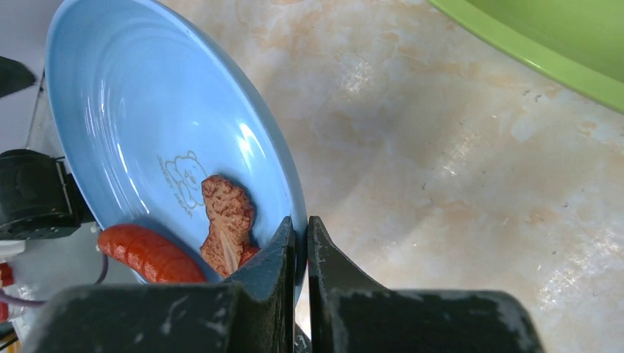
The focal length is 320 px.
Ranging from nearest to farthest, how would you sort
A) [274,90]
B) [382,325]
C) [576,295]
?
1. [382,325]
2. [576,295]
3. [274,90]

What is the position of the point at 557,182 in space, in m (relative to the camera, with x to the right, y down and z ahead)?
(0.149, 0.002, 0.191)

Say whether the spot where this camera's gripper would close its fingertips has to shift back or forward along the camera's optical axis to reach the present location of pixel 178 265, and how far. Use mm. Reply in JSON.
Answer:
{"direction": "forward", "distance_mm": 59}

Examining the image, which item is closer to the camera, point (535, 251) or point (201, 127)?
point (201, 127)

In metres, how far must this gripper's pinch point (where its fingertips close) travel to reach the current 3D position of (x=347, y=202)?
0.120

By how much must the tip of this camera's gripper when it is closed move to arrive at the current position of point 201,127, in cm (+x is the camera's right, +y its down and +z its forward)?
(-5.4, -4.7, 1.9)

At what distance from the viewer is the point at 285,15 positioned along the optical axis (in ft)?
0.932

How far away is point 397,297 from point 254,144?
0.124 metres

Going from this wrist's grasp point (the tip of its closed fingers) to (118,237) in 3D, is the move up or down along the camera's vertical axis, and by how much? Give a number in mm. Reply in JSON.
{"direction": "down", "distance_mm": 21}

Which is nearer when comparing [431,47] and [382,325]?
[382,325]

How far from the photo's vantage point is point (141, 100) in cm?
18.7

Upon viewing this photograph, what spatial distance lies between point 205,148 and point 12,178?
27.1 centimetres

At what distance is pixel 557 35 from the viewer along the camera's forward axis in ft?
0.607

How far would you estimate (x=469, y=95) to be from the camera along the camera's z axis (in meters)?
0.212

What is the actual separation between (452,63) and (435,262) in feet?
0.464

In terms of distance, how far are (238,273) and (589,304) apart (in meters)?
0.217

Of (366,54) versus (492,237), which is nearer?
(492,237)

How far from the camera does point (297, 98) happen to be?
283 millimetres

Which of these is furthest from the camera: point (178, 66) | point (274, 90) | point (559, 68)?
point (274, 90)

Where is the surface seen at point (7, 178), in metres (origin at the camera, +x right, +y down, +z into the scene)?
(-0.295, 0.000, 0.305)

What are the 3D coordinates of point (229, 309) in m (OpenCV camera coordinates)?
(-0.009, 0.013, 0.032)

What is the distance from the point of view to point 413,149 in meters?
0.234

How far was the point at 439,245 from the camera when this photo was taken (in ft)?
0.752

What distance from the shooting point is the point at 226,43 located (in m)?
0.323

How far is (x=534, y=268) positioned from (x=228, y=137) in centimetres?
20.3

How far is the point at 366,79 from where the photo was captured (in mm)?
249

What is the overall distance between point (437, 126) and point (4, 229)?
397 mm
